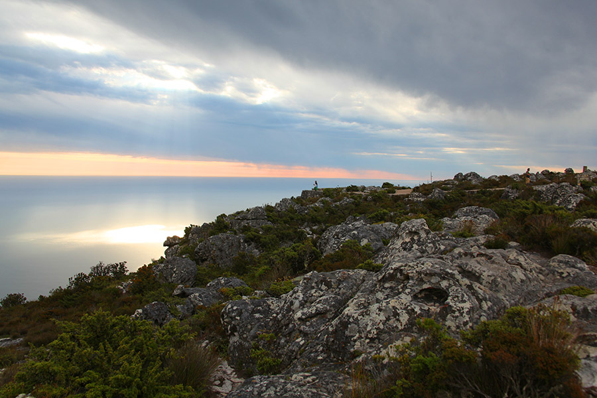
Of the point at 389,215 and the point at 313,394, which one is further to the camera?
the point at 389,215

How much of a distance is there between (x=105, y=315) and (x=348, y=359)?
4653 millimetres

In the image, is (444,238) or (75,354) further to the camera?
(444,238)

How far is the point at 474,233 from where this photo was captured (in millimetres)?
11516

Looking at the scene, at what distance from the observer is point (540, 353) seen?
9.41 feet

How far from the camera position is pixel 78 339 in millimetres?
5223

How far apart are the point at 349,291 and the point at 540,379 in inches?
178

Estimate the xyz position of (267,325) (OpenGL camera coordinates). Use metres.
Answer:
(-0.77, -3.13, -6.81)

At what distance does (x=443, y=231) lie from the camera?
40.8 feet

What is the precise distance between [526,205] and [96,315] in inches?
753

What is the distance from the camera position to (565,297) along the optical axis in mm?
4918

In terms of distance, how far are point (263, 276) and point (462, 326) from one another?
10.2 metres

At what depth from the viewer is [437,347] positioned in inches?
154

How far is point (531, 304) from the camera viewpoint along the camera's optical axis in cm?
525

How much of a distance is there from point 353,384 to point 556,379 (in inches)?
87.2

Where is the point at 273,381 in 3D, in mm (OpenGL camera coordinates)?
(-385, -2827, -4246)

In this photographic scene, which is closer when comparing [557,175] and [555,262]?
[555,262]

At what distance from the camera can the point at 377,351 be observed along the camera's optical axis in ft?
15.0

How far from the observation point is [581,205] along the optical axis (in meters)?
18.2

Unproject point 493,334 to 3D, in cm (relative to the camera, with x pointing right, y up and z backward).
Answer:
(253, -175, -355)

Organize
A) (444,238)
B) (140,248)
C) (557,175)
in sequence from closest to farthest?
(444,238)
(557,175)
(140,248)

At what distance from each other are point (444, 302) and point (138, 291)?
56.9 feet

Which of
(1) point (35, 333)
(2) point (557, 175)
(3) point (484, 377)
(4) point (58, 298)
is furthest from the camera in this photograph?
(2) point (557, 175)
